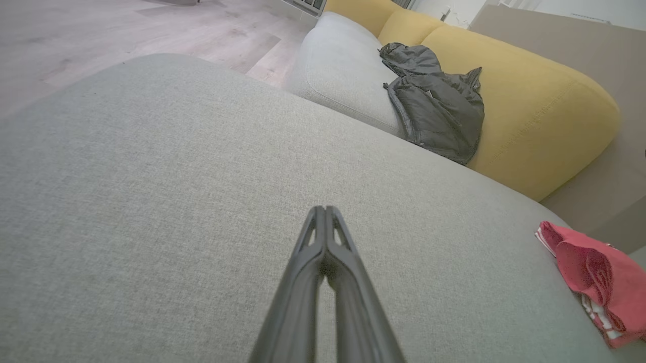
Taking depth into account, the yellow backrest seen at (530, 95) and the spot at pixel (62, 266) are 961 mm apart.
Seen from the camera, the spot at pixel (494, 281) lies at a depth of 285 mm.
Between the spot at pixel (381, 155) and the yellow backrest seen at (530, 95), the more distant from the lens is the yellow backrest seen at (530, 95).
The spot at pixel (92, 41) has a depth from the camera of 1025 mm.
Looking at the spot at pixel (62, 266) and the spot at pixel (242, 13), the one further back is the spot at pixel (242, 13).
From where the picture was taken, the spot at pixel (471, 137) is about 715 mm away.
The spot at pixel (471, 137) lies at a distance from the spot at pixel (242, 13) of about 2573 mm.
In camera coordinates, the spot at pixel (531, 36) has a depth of 1150 mm.
